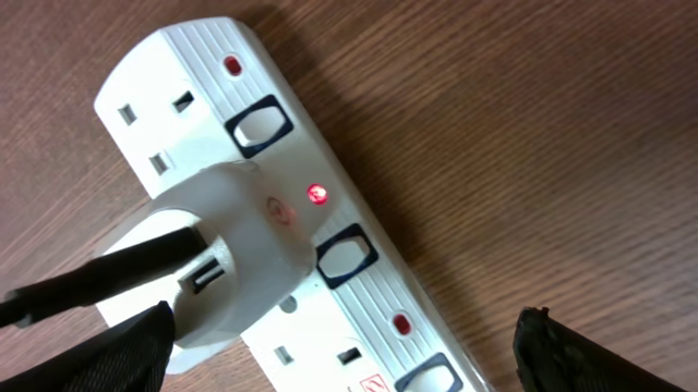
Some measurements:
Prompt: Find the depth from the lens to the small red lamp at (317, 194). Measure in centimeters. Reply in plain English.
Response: The camera is separated from the small red lamp at (317, 194) by 12.2 cm.

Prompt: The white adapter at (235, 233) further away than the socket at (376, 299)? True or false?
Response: false

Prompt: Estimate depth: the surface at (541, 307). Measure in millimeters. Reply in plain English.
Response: Relative to the camera, the surface at (541, 307) sits at a depth of 130 mm.

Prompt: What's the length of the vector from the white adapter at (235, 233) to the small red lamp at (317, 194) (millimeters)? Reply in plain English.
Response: The Euclidean distance from the white adapter at (235, 233) to the small red lamp at (317, 194) measures 38 mm.

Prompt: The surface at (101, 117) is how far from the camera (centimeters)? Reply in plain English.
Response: In this image, the depth of the surface at (101, 117) is roughly 13.4 cm.

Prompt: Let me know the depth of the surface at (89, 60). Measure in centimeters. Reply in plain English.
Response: Looking through the camera, the surface at (89, 60) is about 16.3 cm away.

